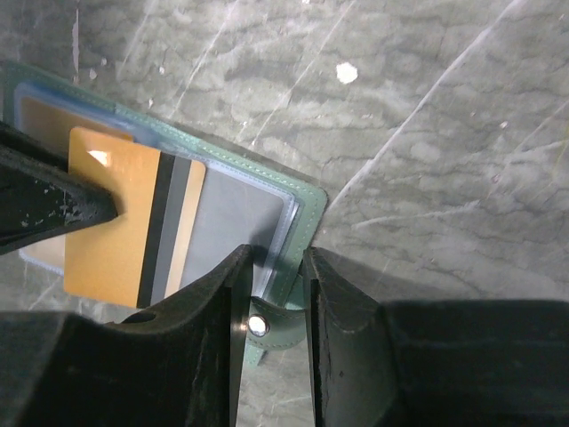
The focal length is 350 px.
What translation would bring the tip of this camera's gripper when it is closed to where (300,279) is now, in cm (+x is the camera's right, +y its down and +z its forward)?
(0.7, 1.3, 0.4)

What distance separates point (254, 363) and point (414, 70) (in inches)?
6.14

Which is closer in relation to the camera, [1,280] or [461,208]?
[461,208]

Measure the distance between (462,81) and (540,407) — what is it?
0.362ft

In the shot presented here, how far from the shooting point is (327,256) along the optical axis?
0.15m

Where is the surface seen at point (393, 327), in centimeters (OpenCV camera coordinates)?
(0.9, 1.1, 3.2)

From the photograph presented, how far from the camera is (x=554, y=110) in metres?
0.11

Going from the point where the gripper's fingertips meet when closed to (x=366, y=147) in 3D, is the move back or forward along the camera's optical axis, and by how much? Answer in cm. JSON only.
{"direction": "back", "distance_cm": 1.9}

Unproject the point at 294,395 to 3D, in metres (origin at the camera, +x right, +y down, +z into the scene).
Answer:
(0.002, 0.097, 0.184)

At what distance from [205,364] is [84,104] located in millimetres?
140

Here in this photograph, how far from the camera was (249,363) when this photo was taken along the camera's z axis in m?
0.18

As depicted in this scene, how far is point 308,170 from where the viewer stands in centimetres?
14.0

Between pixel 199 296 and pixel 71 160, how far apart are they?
0.10 meters

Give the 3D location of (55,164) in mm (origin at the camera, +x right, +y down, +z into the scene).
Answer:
(-102, -20, 149)

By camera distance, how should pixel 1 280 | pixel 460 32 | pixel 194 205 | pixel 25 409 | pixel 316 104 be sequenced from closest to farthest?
pixel 25 409 → pixel 460 32 → pixel 316 104 → pixel 194 205 → pixel 1 280

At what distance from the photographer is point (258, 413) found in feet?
0.64

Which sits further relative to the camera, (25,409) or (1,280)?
(1,280)

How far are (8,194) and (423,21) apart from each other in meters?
0.16

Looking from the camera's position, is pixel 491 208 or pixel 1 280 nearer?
pixel 491 208

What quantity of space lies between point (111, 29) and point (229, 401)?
14.8 centimetres

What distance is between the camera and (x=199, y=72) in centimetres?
13.9

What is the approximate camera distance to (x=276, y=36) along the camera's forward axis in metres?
0.13

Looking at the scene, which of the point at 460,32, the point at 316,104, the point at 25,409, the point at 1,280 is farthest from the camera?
the point at 1,280

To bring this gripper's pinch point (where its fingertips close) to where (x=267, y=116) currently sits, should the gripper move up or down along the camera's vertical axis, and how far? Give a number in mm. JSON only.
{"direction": "up", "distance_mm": 54}

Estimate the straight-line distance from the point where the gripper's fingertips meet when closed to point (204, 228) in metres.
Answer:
0.04

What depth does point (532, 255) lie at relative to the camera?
126 mm

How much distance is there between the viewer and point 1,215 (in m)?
0.13
